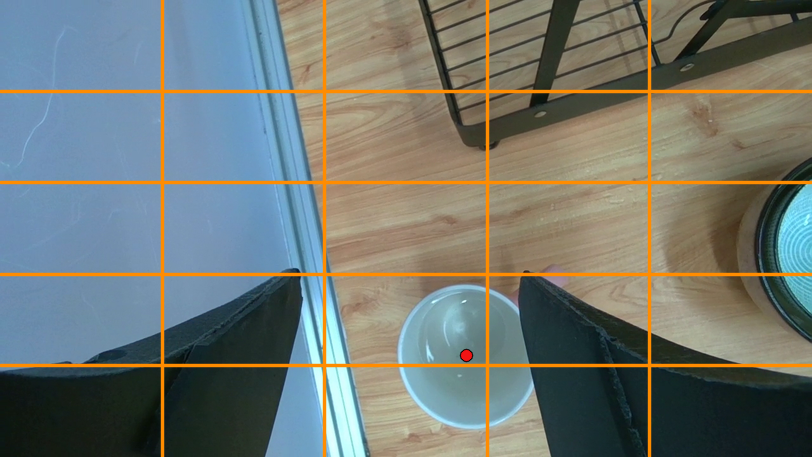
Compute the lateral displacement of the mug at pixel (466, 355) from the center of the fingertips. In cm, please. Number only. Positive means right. +4.4
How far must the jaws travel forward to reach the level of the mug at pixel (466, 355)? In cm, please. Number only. 5.4
